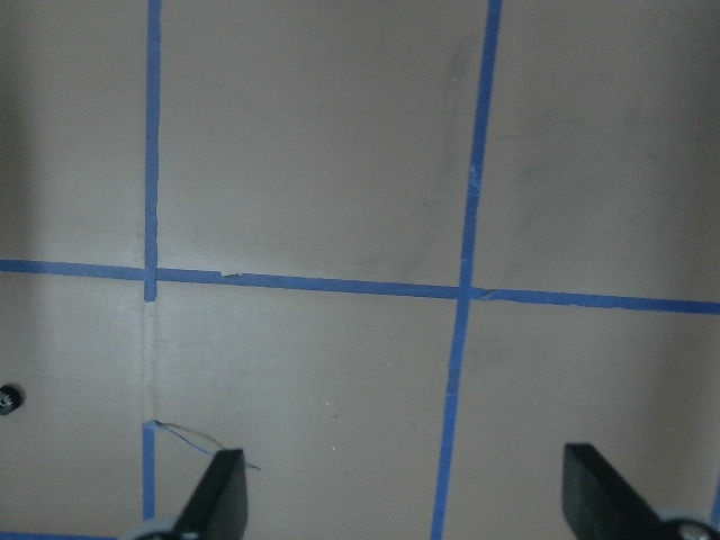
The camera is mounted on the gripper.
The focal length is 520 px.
Q1. depth from camera for point (134, 324)
A1. ~418 millimetres

Q2. Please estimate how far point (134, 324) lies from point (653, 466).
A2. ~445 millimetres

Q3. What distance is point (360, 57) from the camera at?
A3. ~381 millimetres

Q4. How far away from the viewer does point (131, 251) sit?
A4. ~407 millimetres

Q5. What's the distance from my viewpoint to point (34, 118)?
A5. ~389 millimetres

